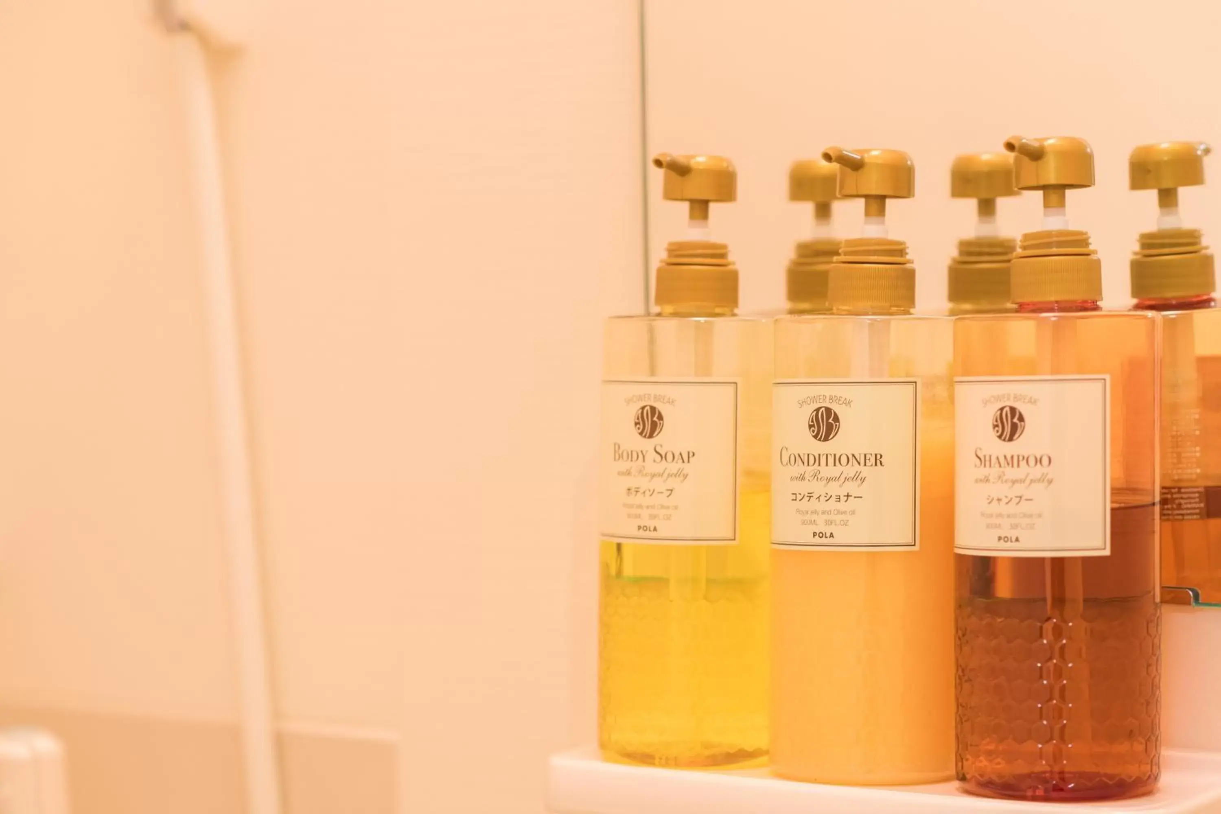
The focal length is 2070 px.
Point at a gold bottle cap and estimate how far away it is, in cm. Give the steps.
Position in the image: (1054, 243)
Edge pixels: (1050, 138), (1057, 300)
Apparent size = sqrt((1057 - 1050)^2 + (300 - 138)^2) = 162 px
Real size ≈ 5.6 cm
Distance = focal length * real size / apparent size = 2070 * 5.6 / 162 = 71.6 cm
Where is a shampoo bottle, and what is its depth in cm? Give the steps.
Position in the image: (1057, 517)
Edge pixels: (1057, 137), (1057, 796)
Apparent size = 796 - 137 = 659 px
Real size ≈ 22.1 cm
Distance = focal length * real size / apparent size = 2070 * 22.1 / 659 = 69.4 cm
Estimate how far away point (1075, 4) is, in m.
0.83
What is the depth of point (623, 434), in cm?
75.3
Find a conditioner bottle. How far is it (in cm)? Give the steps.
Position in the image: (865, 514)
Edge pixels: (860, 782), (869, 153)
Apparent size = sqrt((869 - 860)^2 + (782 - 153)^2) = 629 px
Real size ≈ 22.0 cm
Distance = focal length * real size / apparent size = 2070 * 22.0 / 629 = 72.4 cm
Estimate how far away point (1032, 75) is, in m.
0.83
